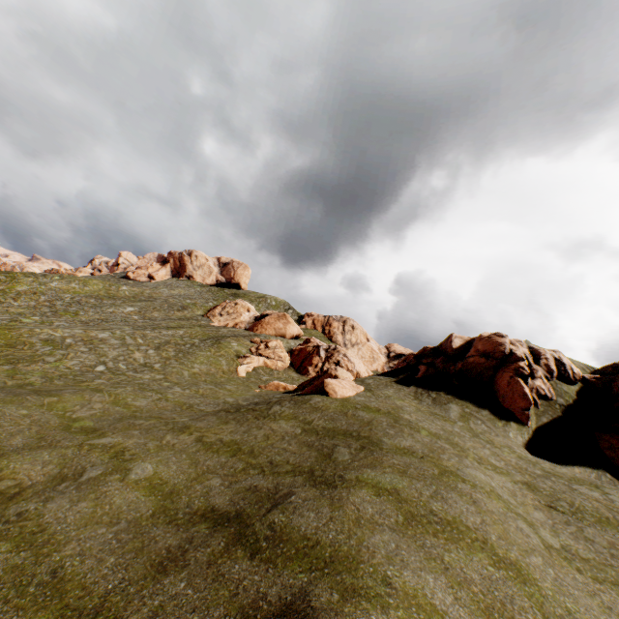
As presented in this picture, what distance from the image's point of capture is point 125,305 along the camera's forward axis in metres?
58.3

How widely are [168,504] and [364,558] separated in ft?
20.1

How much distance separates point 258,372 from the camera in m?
37.0

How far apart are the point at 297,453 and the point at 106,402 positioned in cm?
1297

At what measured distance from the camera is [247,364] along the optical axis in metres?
36.9

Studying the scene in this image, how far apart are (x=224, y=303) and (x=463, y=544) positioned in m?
63.4

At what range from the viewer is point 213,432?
569 inches

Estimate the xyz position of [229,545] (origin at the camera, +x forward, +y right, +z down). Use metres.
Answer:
(7.36, -1.90, 5.60)

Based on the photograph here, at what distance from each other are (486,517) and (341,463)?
4.63 metres

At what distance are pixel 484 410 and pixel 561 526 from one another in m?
8.97

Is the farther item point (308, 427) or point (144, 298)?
point (144, 298)

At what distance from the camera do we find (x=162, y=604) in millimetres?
5891

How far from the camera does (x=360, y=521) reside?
793cm

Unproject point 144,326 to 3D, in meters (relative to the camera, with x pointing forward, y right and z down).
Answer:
(45.38, -24.18, 2.48)

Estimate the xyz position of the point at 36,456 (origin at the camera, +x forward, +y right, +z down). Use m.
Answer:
(11.32, -9.99, 5.39)

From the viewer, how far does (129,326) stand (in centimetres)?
4381

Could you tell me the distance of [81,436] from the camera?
13.4 meters

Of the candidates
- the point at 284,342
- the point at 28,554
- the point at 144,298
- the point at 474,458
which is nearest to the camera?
the point at 28,554

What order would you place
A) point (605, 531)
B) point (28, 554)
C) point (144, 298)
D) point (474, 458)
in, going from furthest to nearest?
point (144, 298) > point (474, 458) > point (605, 531) > point (28, 554)

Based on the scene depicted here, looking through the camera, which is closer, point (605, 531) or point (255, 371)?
point (605, 531)

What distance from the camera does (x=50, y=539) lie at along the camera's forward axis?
7.71 meters

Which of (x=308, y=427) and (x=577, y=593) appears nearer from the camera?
(x=577, y=593)

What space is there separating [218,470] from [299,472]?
3.08 meters
